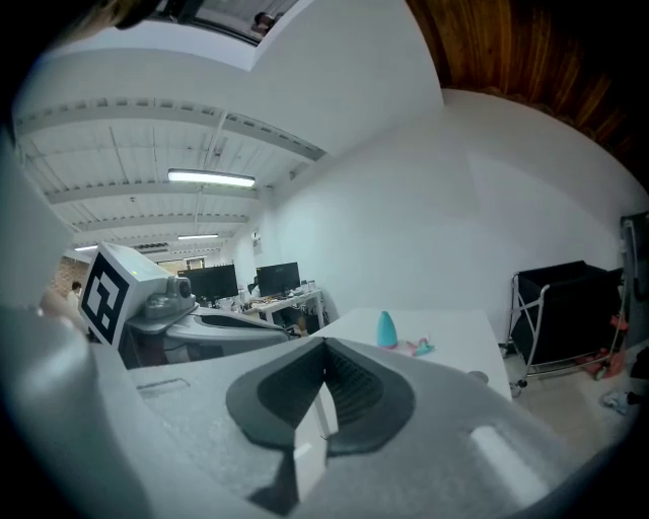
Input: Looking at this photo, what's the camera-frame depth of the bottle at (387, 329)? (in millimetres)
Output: 518 millimetres
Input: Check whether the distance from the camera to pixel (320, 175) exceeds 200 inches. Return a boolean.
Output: false
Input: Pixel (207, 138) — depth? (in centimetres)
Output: 132.8 centimetres
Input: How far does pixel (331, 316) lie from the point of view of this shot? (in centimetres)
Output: 224.6 centimetres
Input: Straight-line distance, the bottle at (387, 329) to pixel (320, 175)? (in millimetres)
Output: 2202 millimetres
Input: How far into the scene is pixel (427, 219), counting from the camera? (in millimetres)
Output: 1268 millimetres
